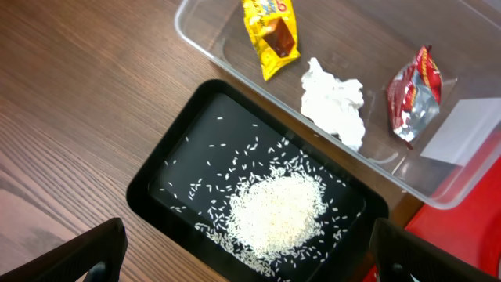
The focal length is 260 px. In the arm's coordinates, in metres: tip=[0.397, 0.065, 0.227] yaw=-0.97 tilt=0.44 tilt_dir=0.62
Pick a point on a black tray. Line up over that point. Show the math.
Black tray: at (220, 120)
Where the gripper would land: (252, 164)
Gap right in the picture ≈ -0.042 m
Gap up in the picture ≈ 0.058 m
Picture right, in the arm's axes = (cos(yaw), sin(yaw)) = (cos(-0.97), sin(-0.97)) = (0.565, -0.825)
Picture up, in the arm's axes = (-sin(yaw), cos(yaw)) = (0.825, 0.565)
Move = gap right × picture right + gap up × picture up = -0.042 × (0.565, -0.825) + 0.058 × (0.825, 0.565) = (0.024, 0.067) m
Target = tip + move = (0.397, 0.065) + (0.024, 0.067) = (0.421, 0.132) m
Distance to move = √(0.024² + 0.067²) = 0.071 m
Lined up before moving (within 0.02 m)? 0.071 ≥ 0.02, so no
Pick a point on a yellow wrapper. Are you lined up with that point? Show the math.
Yellow wrapper: at (270, 16)
Where the gripper would land: (252, 164)
Gap right in the picture ≈ 0.018 m
Gap up in the picture ≈ 0.167 m
Picture right, in the arm's axes = (cos(yaw), sin(yaw)) = (cos(-0.97), sin(-0.97)) = (0.565, -0.825)
Picture up, in the arm's axes = (-sin(yaw), cos(yaw)) = (0.825, 0.565)
Move = gap right × picture right + gap up × picture up = 0.018 × (0.565, -0.825) + 0.167 × (0.825, 0.565) = (0.148, 0.080) m
Target = tip + move = (0.397, 0.065) + (0.148, 0.080) = (0.545, 0.145) m
Distance to move = √(0.148² + 0.080²) = 0.168 m
Lined up (within 0.02 m)? 0.168 ≥ 0.02, so no
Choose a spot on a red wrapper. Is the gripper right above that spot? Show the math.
Red wrapper: at (415, 87)
Where the gripper would land: (252, 164)
Gap right in the picture ≈ 0.180 m
Gap up in the picture ≈ 0.093 m
Picture right, in the arm's axes = (cos(yaw), sin(yaw)) = (cos(-0.97), sin(-0.97)) = (0.565, -0.825)
Picture up, in the arm's axes = (-sin(yaw), cos(yaw)) = (0.825, 0.565)
Move = gap right × picture right + gap up × picture up = 0.180 × (0.565, -0.825) + 0.093 × (0.825, 0.565) = (0.178, -0.096) m
Target = tip + move = (0.397, 0.065) + (0.178, -0.096) = (0.575, -0.031) m
Distance to move = √(0.178² + (-0.096)²) = 0.202 m
Lined up (within 0.02 m)? 0.202 ≥ 0.02, so no
